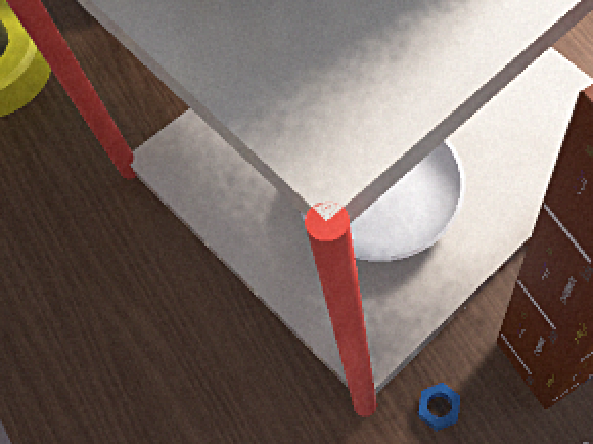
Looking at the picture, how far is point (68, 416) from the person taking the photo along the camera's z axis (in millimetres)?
566

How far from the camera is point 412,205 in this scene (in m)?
0.58

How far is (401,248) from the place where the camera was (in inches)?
21.81

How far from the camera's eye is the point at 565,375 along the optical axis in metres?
0.45

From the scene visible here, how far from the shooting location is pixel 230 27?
327 mm

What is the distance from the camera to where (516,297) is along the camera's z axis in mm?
458

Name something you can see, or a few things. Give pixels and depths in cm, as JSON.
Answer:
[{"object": "nut", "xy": [444, 393], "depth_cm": 52.7}]

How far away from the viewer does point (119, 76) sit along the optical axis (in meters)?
0.68

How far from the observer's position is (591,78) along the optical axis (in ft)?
2.00
